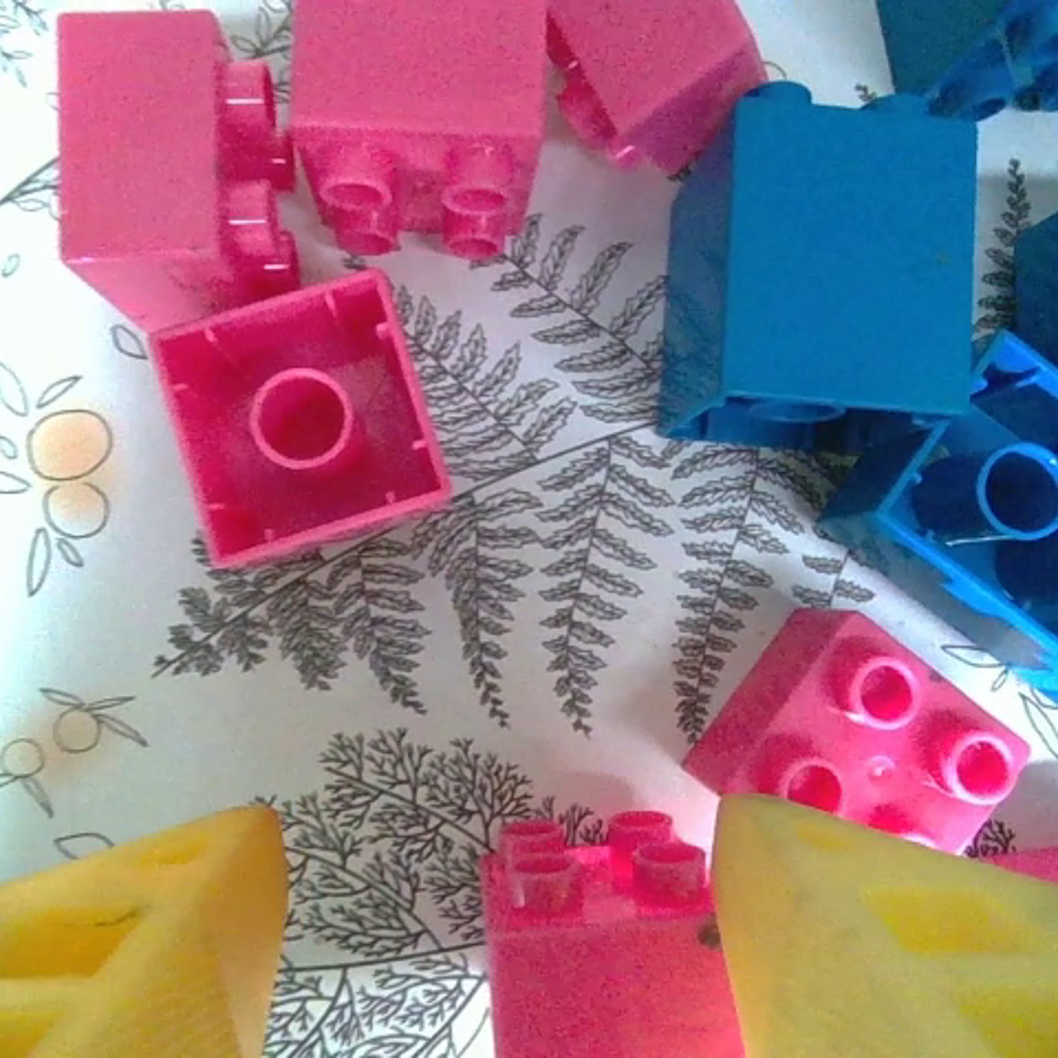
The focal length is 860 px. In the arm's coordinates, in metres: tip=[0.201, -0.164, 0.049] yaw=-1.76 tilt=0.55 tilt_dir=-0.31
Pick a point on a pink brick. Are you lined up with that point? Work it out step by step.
Pink brick: at (609, 946)
Going straight down, the gripper lands at: (479, 779)
Offset right in the image ≈ 0.011 m
Offset up in the image ≈ -0.012 m
Image right, in the arm's axes = (cos(yaw), sin(yaw)) = (cos(-1.76), sin(-1.76)) = (-0.188, -0.982)
Image up, in the arm's axes = (-sin(yaw), cos(yaw)) = (0.982, -0.188)
Move = offset right × image right + offset up × image up = 0.011 × (-0.188, -0.982) + (-0.012) × (0.982, -0.188) = (-0.014, -0.009) m
Target = tip + move = (0.201, -0.164) + (-0.014, -0.009) = (0.187, -0.173) m
Length of the move = √((-0.014)² + (-0.009)²) = 0.017 m
Lined up (within 0.02 m)? 0.017 < 0.02, so yes
